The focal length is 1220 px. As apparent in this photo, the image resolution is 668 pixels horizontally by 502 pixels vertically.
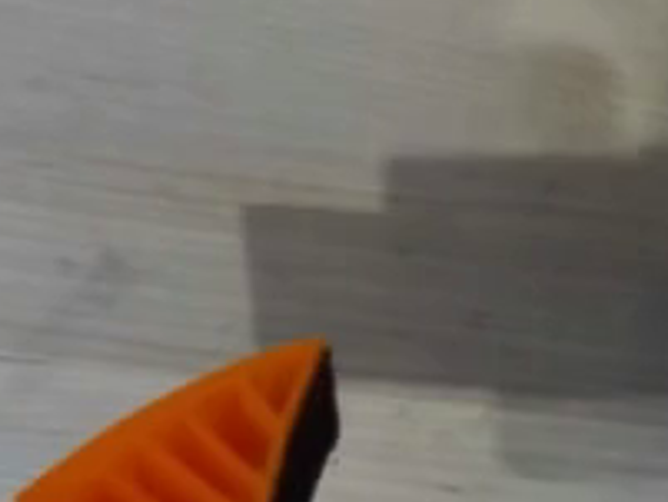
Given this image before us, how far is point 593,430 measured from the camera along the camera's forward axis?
24.2 centimetres

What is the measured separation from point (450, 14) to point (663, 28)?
0.121ft

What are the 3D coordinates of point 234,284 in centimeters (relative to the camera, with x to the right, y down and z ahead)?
(-1.9, 0.7, 24.5)

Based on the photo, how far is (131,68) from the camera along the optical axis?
9.11 inches

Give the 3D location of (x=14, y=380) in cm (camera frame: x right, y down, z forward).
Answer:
(-6.4, 2.7, 26.6)

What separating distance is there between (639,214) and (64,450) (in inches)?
5.21

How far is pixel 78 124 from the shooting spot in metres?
0.238

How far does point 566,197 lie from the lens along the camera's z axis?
22.3cm

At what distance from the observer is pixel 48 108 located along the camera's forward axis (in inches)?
9.39

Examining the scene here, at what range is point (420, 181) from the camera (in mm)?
228

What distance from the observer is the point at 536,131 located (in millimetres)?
220

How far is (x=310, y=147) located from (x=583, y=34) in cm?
5.4

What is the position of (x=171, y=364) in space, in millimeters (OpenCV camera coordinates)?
(-32, 23, 256)

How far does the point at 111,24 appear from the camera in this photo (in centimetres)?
22.9

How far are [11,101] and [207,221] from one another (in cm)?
4.0

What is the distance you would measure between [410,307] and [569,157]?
0.044 metres

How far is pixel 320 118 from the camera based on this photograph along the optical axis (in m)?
0.227

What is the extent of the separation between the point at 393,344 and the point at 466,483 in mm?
36
